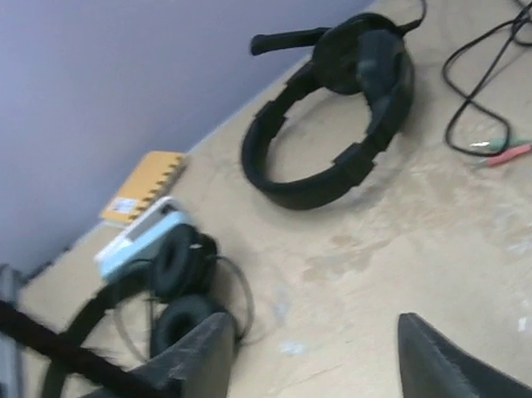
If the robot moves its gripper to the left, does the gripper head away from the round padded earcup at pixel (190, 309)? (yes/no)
no

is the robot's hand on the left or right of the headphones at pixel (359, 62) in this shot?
left

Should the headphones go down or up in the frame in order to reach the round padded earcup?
down

